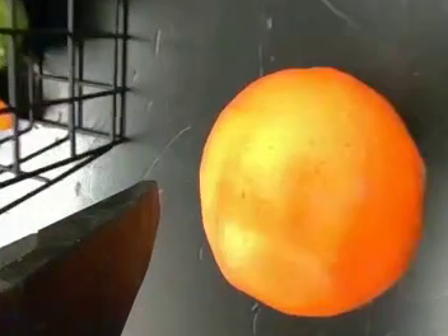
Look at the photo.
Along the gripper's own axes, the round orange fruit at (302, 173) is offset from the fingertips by 5 mm to the left, 10 mm up and 6 mm back.
